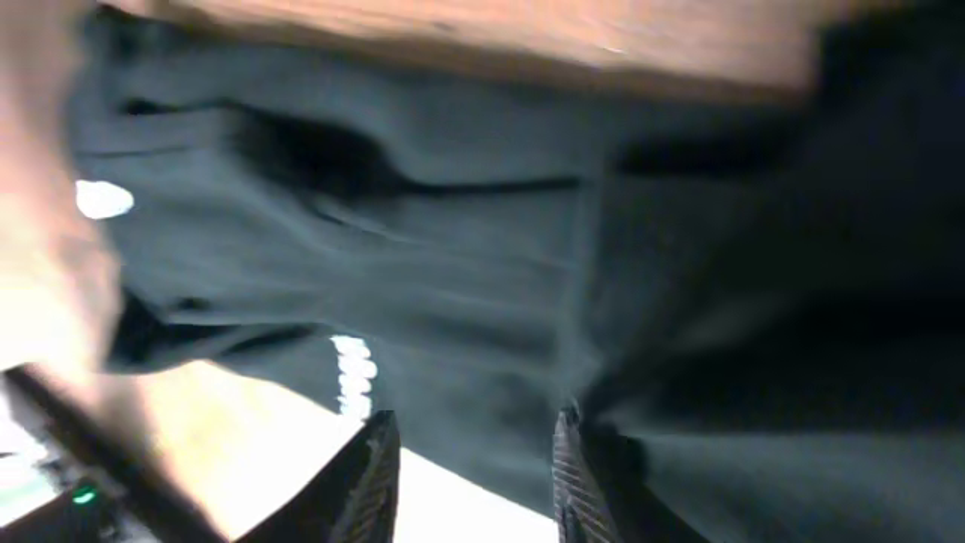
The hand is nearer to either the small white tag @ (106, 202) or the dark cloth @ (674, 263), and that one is the dark cloth.
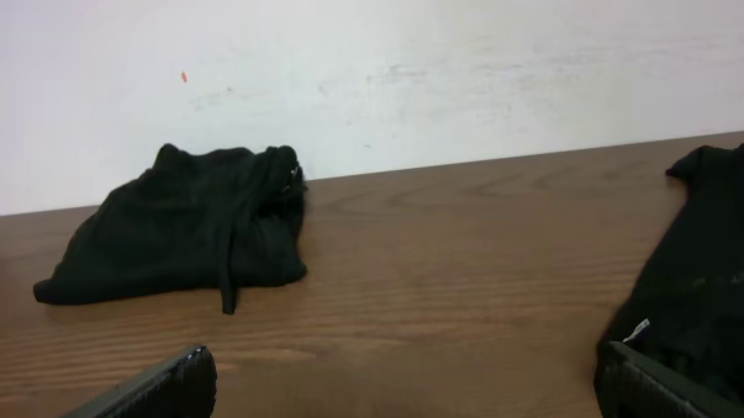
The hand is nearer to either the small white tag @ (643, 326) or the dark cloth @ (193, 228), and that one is the small white tag.
